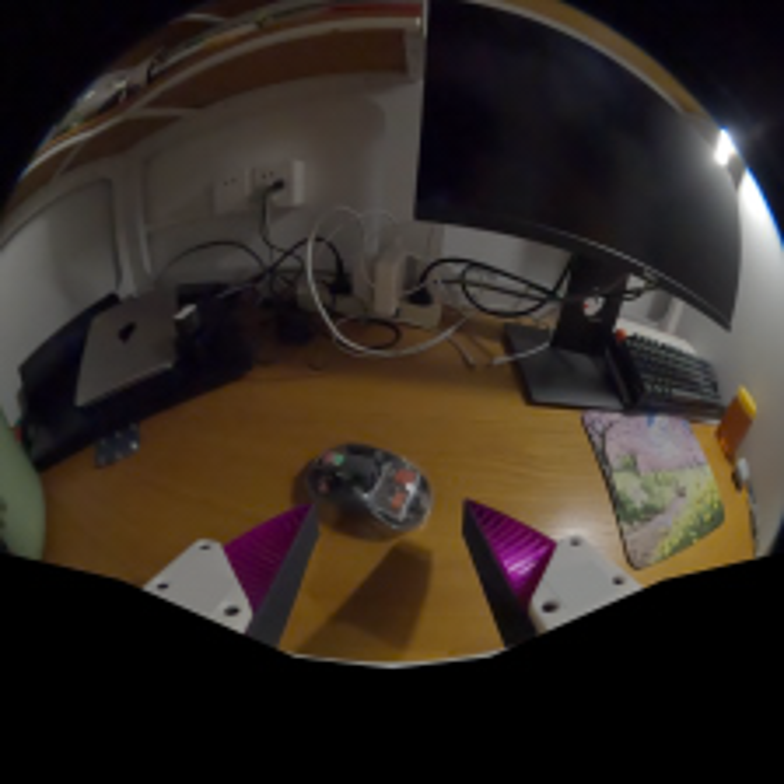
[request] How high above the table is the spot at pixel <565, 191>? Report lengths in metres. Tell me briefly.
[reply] Relative to the table, the height of the spot at pixel <565, 191> is 0.24 metres.
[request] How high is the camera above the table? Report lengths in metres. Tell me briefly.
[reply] The camera is 0.22 metres above the table.
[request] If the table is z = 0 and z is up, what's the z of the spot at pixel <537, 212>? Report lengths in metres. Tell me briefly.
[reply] The spot at pixel <537, 212> is 0.21 metres above the table.
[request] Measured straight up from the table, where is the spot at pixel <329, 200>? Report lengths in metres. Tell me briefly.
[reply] Measured up from the table, the spot at pixel <329, 200> is at 0.17 metres.
